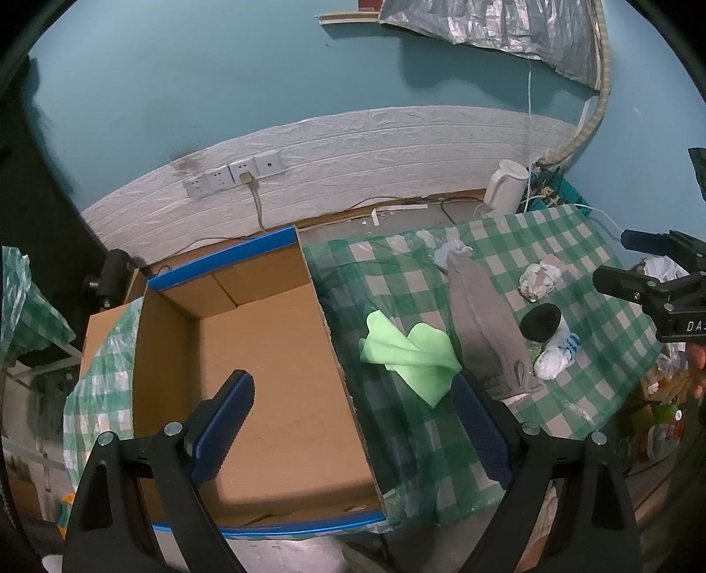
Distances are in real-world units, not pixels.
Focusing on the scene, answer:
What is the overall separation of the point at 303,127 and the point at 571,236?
75.3cm

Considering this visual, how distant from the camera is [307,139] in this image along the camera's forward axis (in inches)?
27.99

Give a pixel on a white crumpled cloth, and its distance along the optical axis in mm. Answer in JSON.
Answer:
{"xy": [538, 282], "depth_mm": 336}

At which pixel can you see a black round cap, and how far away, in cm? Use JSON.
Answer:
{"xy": [541, 322], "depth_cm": 30.2}

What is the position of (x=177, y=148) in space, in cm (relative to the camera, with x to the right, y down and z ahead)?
(-52.6, -44.9, 60.1)

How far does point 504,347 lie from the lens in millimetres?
272

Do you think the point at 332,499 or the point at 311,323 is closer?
the point at 332,499

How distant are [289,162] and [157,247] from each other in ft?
2.072

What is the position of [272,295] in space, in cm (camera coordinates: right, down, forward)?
(-11.6, -0.3, 38.9)

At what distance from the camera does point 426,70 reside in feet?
1.850

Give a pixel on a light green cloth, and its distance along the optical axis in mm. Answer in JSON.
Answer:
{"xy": [411, 353], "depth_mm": 299}

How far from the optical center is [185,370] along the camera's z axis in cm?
32.5

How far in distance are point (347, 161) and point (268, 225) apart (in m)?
0.374

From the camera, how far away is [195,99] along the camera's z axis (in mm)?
499

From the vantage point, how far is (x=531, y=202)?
87.5 cm

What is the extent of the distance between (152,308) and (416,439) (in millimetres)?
363

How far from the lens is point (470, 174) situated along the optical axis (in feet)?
3.036

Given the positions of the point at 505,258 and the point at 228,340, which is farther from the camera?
the point at 505,258

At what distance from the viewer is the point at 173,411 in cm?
26.0

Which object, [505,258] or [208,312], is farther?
[505,258]
